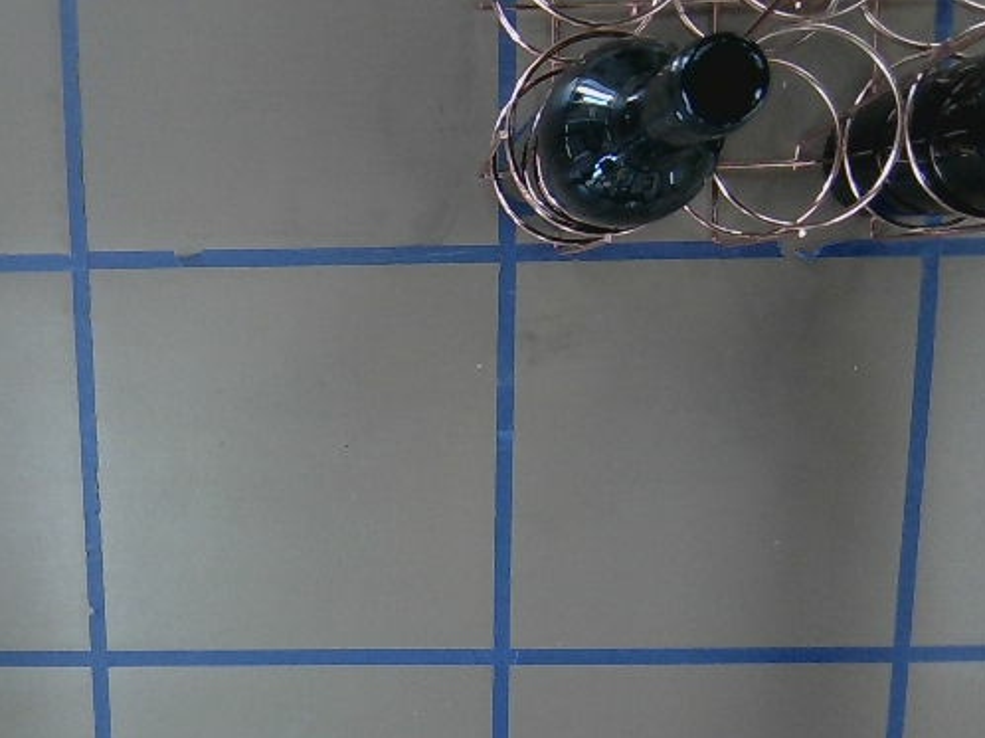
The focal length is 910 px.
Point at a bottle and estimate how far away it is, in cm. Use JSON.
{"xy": [633, 123], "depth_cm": 31.9}
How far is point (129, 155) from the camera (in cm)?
51.5
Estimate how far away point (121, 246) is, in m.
0.52
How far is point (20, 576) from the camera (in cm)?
55.2
